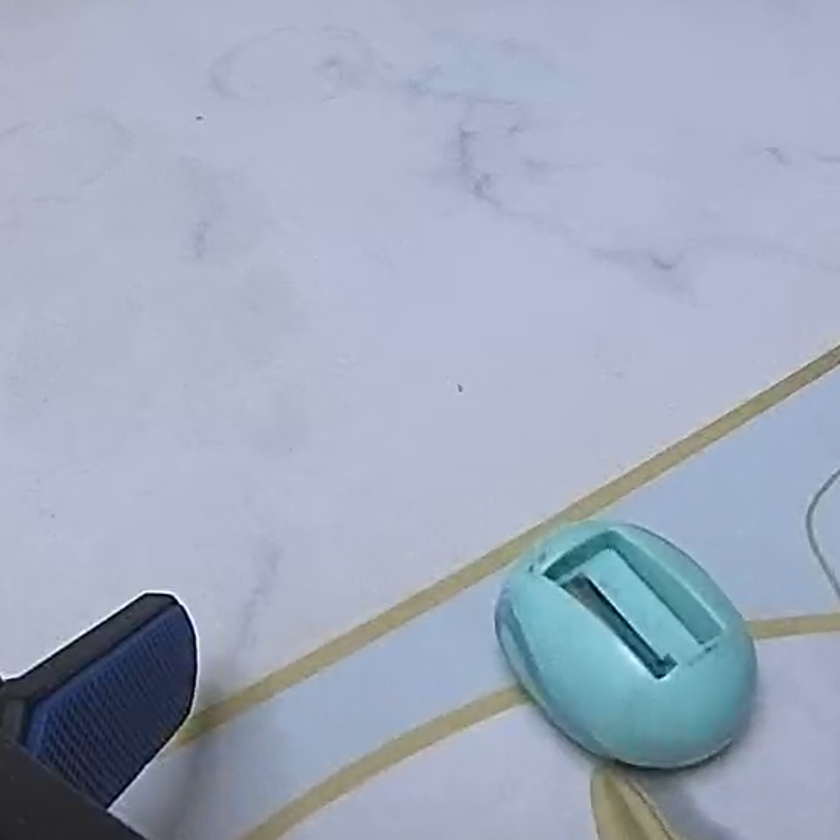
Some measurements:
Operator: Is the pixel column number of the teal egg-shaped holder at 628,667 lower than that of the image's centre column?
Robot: no
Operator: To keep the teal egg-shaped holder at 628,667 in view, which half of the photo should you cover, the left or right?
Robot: left
